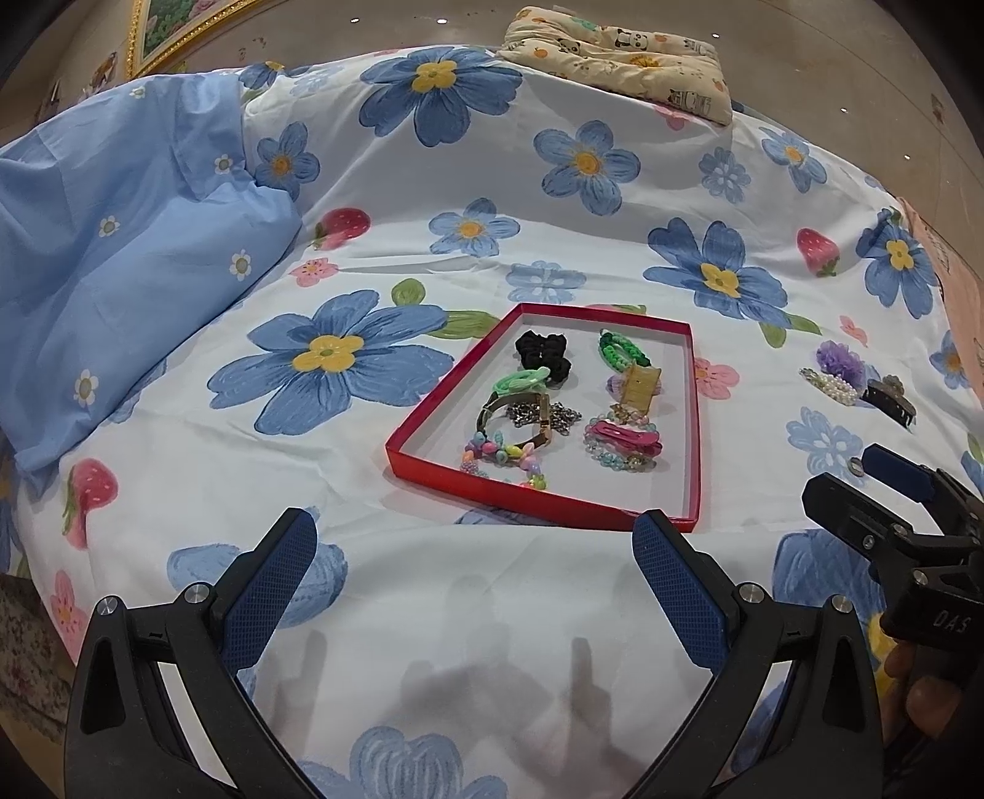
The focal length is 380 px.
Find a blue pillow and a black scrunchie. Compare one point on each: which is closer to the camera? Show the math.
Blue pillow: at (186, 212), depth ~ 46.5 cm
Black scrunchie: at (538, 351), depth ~ 37.8 cm
Depths: 37.8 < 46.5
Closer to the camera: black scrunchie
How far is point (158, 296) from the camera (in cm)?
37.8
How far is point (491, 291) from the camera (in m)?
0.516
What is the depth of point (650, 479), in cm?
24.6
